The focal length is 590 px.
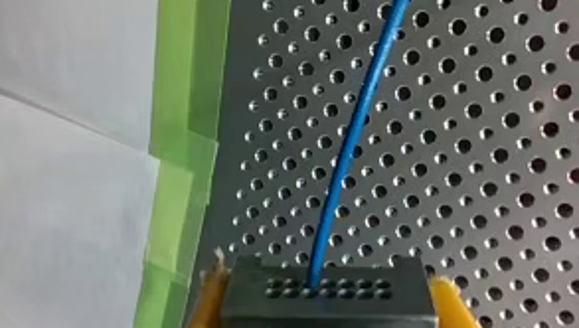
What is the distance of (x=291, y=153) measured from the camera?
0.372 m

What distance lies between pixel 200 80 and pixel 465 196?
0.180 meters

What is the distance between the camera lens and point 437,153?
33.5cm

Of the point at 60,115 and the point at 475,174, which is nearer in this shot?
the point at 475,174

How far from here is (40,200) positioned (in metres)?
0.479

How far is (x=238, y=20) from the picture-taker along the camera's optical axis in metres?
0.366

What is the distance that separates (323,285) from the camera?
0.118 m

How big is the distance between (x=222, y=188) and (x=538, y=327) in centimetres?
21.5

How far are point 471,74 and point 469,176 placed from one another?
56 mm

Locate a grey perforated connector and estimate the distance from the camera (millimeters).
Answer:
(372, 327), 109 millimeters

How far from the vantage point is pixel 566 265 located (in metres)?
0.323

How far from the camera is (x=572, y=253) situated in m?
0.316

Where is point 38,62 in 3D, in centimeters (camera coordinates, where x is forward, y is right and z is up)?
(44.3, -17.9, 7.2)

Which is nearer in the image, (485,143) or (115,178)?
(485,143)

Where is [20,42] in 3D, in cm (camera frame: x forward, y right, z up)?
(44.7, -19.2, 8.6)

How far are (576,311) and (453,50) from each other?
0.527 feet

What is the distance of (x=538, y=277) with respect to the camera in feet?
1.081

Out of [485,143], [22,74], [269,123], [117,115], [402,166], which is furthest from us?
[22,74]

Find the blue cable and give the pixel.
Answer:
(356,123)
